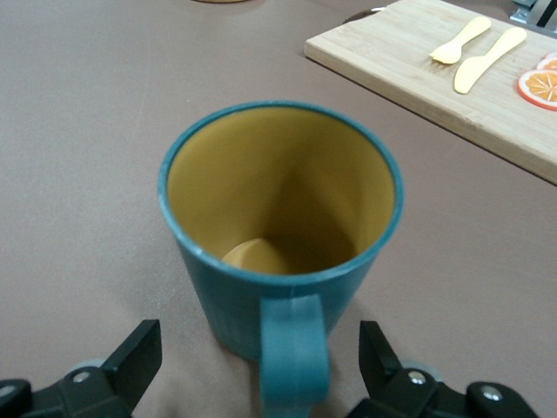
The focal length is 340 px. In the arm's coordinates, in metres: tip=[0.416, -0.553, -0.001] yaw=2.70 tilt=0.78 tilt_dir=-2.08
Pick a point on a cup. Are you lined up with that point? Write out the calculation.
Cup: pixel (281, 192)
Going straight down, the gripper lands at: (260, 347)
Gap right in the image ≈ 0.009 m
Gap up in the image ≈ 0.064 m
Image right, in the arm's axes = (cos(yaw), sin(yaw)) = (cos(2.70), sin(2.70)) = (-0.904, 0.427)
Image up, in the arm's axes = (-sin(yaw), cos(yaw)) = (-0.427, -0.904)
Move = gap right × image right + gap up × image up = 0.009 × (-0.904, 0.427) + 0.064 × (-0.427, -0.904) = (-0.035, -0.054) m
Goal = tip + move = (0.416, -0.553) + (-0.035, -0.054) = (0.381, -0.607) m
Length of the move = √((-0.035)² + (-0.054)²) = 0.064 m
Lined up (within 0.02 m)? 0.064 ≥ 0.02, so no
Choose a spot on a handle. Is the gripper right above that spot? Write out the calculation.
Handle: pixel (294, 353)
Going straight down, the gripper lands at: (260, 347)
Gap right in the image ≈ 0.009 m
Gap up in the image ≈ -0.029 m
Image right, in the arm's axes = (cos(yaw), sin(yaw)) = (cos(2.70), sin(2.70)) = (-0.904, 0.427)
Image up, in the arm's axes = (-sin(yaw), cos(yaw)) = (-0.427, -0.904)
Move = gap right × image right + gap up × image up = 0.009 × (-0.904, 0.427) + (-0.029) × (-0.427, -0.904) = (0.004, 0.030) m
Goal = tip + move = (0.416, -0.553) + (0.004, 0.030) = (0.420, -0.523) m
Length of the move = √(0.004² + 0.030²) = 0.030 m
Lined up (within 0.02 m)? 0.030 ≥ 0.02, so no
